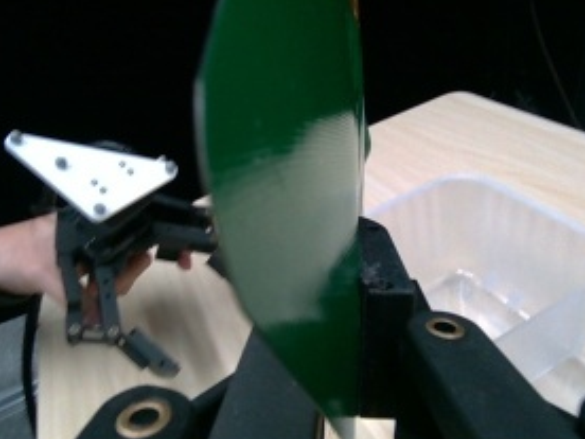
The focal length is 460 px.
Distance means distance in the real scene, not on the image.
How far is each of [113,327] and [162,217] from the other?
0.285 feet

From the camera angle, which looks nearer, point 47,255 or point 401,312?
point 401,312

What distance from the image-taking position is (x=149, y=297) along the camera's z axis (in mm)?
440

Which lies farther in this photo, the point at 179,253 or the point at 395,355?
the point at 179,253

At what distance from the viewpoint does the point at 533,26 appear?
1.24m

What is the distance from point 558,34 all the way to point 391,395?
4.703ft

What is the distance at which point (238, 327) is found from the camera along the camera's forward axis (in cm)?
38.5

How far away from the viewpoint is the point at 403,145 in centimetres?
56.7

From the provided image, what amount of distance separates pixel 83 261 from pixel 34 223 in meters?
0.06

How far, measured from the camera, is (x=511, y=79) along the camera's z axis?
134.0cm

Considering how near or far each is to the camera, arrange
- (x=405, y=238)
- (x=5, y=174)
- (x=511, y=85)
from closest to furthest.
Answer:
(x=405, y=238)
(x=5, y=174)
(x=511, y=85)

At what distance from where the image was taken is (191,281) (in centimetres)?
44.5

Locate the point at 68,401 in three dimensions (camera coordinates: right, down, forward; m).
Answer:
(-0.175, 0.143, 0.360)

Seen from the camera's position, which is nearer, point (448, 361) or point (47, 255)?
point (448, 361)

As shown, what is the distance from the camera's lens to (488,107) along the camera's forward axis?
23.49 inches

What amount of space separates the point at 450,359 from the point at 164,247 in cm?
30.8

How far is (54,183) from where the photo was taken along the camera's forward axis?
0.26m

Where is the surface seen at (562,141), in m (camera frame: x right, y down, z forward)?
(0.297, -0.086, 0.501)

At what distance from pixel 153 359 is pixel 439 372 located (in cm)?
25.6

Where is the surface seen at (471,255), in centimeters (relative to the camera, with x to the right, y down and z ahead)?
(14.3, 2.9, 36.7)

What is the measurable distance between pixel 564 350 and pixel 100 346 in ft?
1.18

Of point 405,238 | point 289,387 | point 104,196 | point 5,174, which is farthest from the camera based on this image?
point 5,174

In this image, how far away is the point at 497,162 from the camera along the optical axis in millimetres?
498
